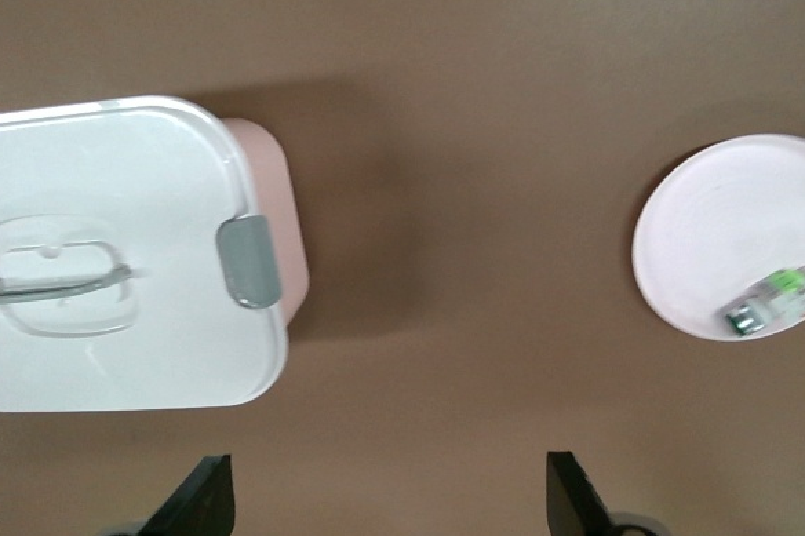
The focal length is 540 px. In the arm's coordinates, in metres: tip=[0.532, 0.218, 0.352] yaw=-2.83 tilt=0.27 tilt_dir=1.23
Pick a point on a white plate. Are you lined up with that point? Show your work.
White plate: pixel (760, 204)
Spot straight below the gripper: (472, 209)
Error right in the image ≈ 0.249 m
Error up in the image ≈ 0.010 m
Image right, in the arm's axes = (cos(yaw), sin(yaw)) = (cos(-2.83), sin(-2.83)) = (-0.952, -0.307)
Image up, in the arm's axes = (-sin(yaw), cos(yaw)) = (0.307, -0.952)
Move = error right × image right + error up × image up = 0.249 × (-0.952, -0.307) + 0.010 × (0.307, -0.952) = (-0.234, -0.086) m
Target = tip + move = (0.532, 0.218) + (-0.234, -0.086) = (0.298, 0.132) m
Distance to move = √((-0.234)² + (-0.086)²) = 0.249 m
Lined up (within 0.02 m)? 0.249 ≥ 0.02, so no
